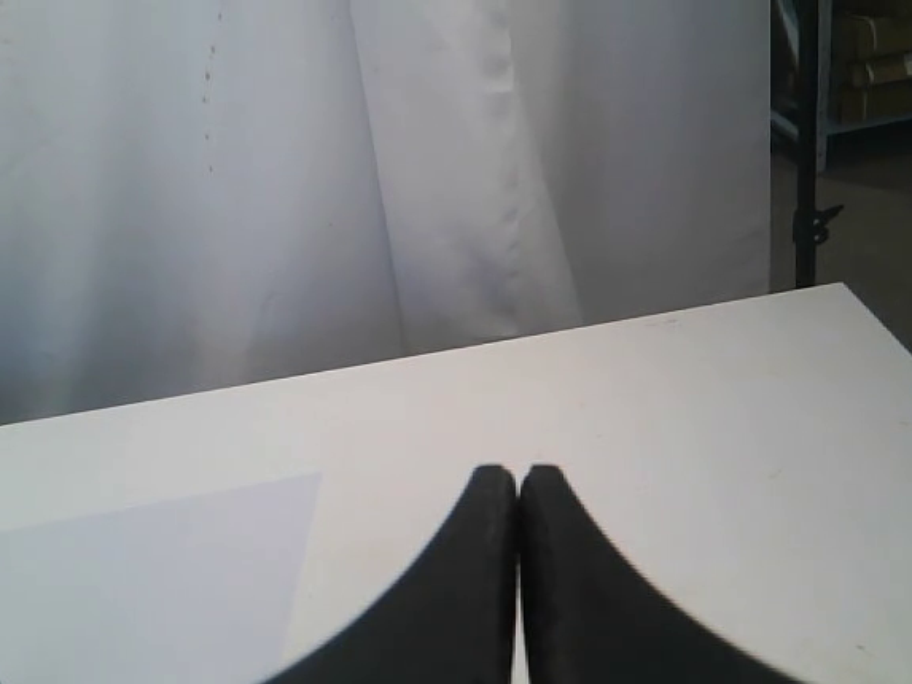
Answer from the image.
The axial distance from the jaws to the paper @ [145, 613] is 28 cm.
The lateral and vertical move bringing the gripper in line with the paper @ [145, 613] is 21 cm left and 23 cm down.
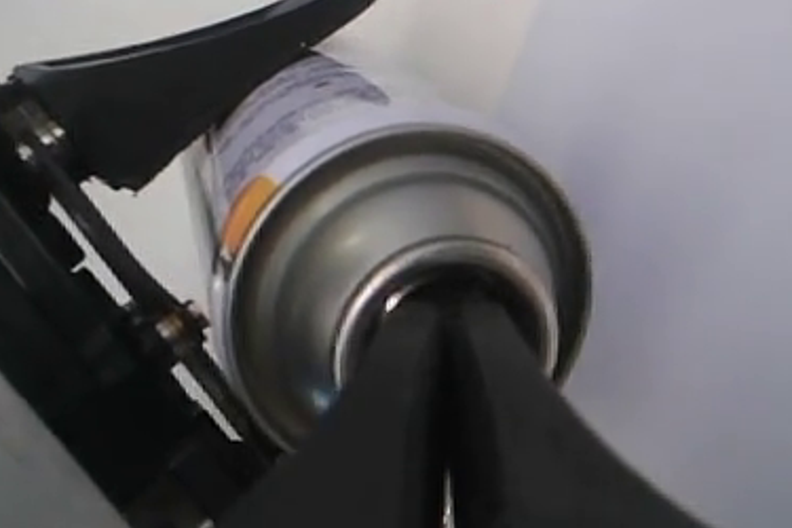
The axial distance from the jaws to the can is 3 cm.
The lateral and vertical move bringing the gripper in line with the can is 1 cm left and 2 cm up.
